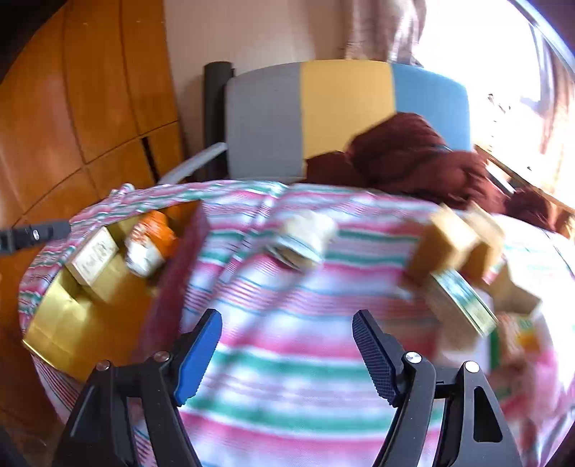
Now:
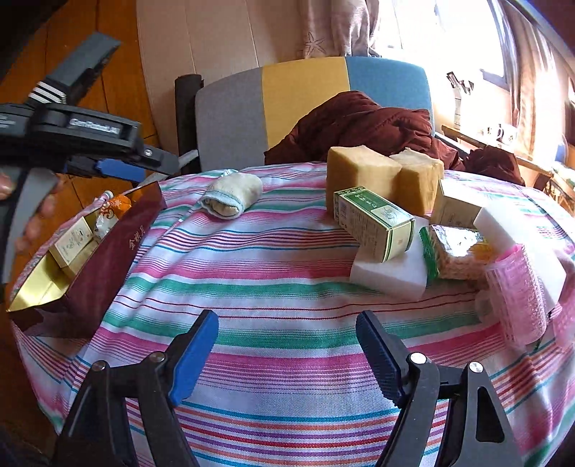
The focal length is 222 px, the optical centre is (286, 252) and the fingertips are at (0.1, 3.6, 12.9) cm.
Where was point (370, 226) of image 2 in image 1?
[461, 322]
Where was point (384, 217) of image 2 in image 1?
[475, 316]
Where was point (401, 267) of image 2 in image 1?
[473, 354]
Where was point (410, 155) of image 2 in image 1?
[482, 219]
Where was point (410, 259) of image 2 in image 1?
[479, 345]
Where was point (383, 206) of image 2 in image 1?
[472, 299]
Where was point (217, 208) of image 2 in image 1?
[290, 256]
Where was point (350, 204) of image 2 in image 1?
[448, 297]
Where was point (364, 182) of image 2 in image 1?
[454, 260]
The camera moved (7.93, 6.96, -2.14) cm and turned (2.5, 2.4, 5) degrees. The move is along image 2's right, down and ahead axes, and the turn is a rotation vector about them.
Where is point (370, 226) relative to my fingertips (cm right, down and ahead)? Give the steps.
Same point in image 1: (461, 322)
Lens distortion: too large to triangulate
Depth ~ 15.2 cm
Right of the camera ~ 6.0 cm
Down from the camera ~ -1.9 cm
Offset = (right, down, depth) - fingertips = (6.0, -1.9, 15.2) - (0.1, 3.6, 12.9) = (5.9, -5.5, 2.3) cm
If I closed now, would that point be between the fingertips? no
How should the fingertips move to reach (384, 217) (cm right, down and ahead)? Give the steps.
Same point in image 1: (475, 316)
Lens distortion: too large to triangulate
Depth ~ 14.6 cm
Right of the camera ~ 7.0 cm
Down from the camera ~ -2.5 cm
Offset = (right, down, depth) - fingertips = (7.0, -2.5, 14.6) - (0.1, 3.6, 12.9) = (6.9, -6.1, 1.7) cm
If I closed now, would that point be between the fingertips? no
